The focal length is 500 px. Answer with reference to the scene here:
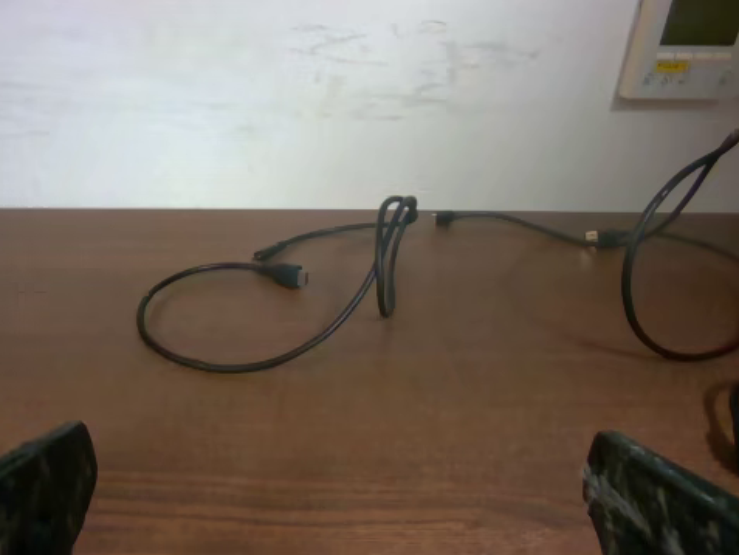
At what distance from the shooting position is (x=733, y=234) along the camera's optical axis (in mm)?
608

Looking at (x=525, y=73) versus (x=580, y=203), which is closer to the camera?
(x=525, y=73)

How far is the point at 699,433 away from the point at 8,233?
66.9 centimetres

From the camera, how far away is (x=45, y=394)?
13.14 inches

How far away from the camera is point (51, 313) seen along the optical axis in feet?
1.36

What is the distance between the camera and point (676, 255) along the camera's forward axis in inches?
21.97

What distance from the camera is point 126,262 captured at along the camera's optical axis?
0.49 meters

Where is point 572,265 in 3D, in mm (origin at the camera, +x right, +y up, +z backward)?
(208, 12, -527)

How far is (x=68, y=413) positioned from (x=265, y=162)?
14.19 inches

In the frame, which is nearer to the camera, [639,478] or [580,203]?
[639,478]

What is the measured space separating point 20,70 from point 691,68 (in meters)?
0.73

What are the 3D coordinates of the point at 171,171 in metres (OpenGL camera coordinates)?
(-0.237, 0.127, -0.587)

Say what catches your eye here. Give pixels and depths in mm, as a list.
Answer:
- white wall panel (727, 47): 550 mm

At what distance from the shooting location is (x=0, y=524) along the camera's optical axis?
0.07 m

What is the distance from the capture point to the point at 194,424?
31.9 centimetres

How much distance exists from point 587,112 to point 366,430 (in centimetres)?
46.4

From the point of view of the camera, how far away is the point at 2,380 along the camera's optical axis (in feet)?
1.12
